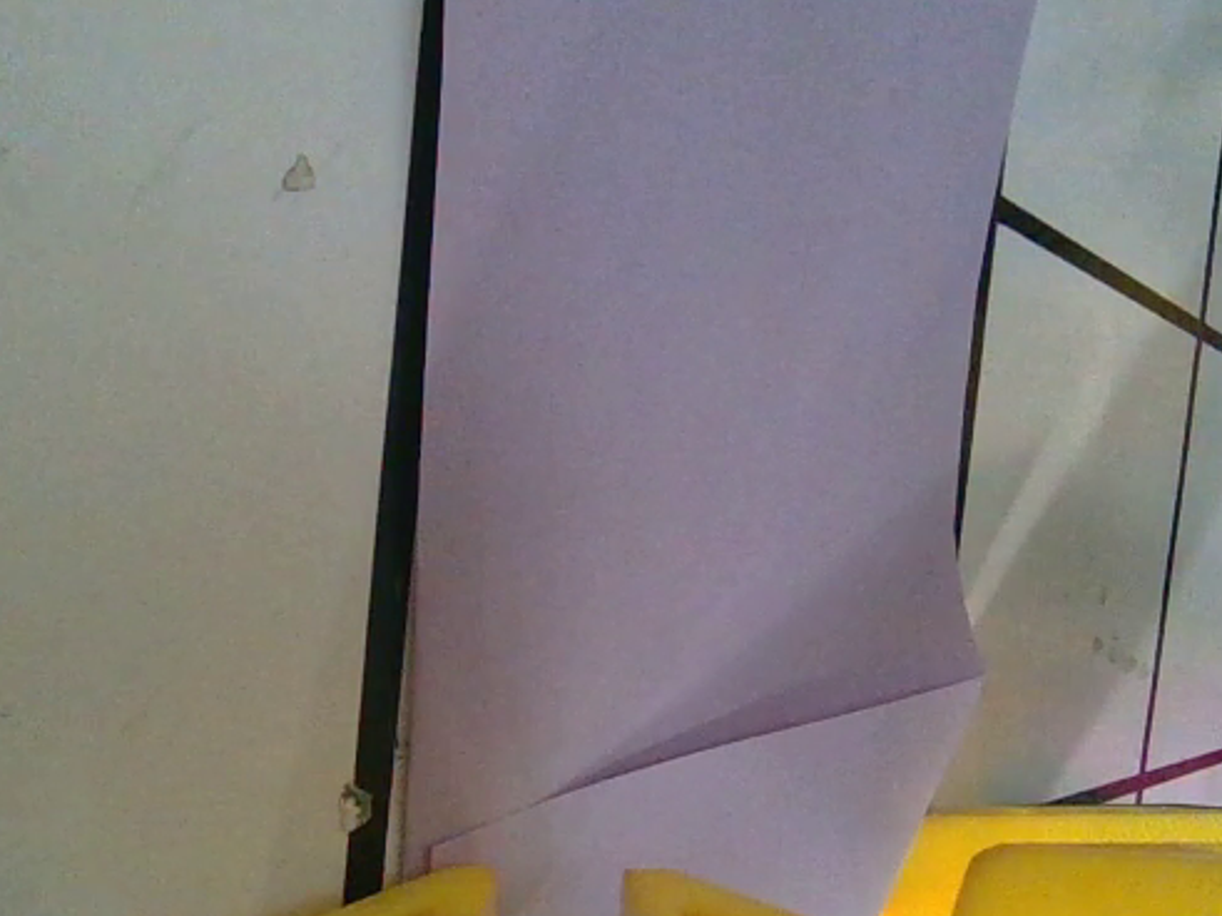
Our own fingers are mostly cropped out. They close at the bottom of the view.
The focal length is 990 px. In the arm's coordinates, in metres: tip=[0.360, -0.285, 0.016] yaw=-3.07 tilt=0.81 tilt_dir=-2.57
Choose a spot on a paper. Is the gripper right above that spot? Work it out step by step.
Paper: pixel (720, 165)
Where the gripper would land: (512, 892)
Offset right in the picture ~ 0.027 m
Offset up in the picture ~ 0.075 m
Picture right, in the arm's axes = (cos(yaw), sin(yaw)) = (cos(-3.07), sin(-3.07)) = (-0.997, -0.072)
Picture up, in the arm's axes = (-sin(yaw), cos(yaw)) = (0.072, -0.997)
Move = offset right * picture right + offset up * picture up = 0.027 * (-0.997, -0.072) + 0.075 * (0.072, -0.997) = (-0.022, -0.077) m
Goal = tip + move = (0.360, -0.285) + (-0.022, -0.077) = (0.338, -0.362) m
Distance to move = sqrt((-0.022)**2 + (-0.077)**2) = 0.080 m
Lined up (within 0.02 m)? 0.080 >= 0.02, so no
